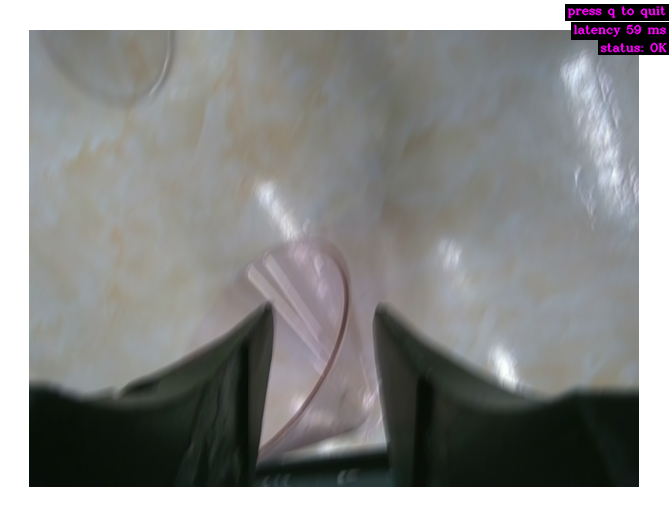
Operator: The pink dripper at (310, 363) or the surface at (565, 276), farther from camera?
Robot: the pink dripper at (310, 363)
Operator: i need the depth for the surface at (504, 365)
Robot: ~20.0 centimetres
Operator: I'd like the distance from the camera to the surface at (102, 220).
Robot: ~24.1 centimetres
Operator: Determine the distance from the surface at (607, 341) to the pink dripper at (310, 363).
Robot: ~16.2 centimetres
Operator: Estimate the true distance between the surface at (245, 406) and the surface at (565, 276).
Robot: ~15.2 centimetres
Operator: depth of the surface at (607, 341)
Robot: ~17.7 centimetres
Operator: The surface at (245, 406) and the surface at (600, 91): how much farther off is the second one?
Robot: ~4.2 centimetres
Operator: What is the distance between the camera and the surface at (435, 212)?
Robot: ~17.5 centimetres
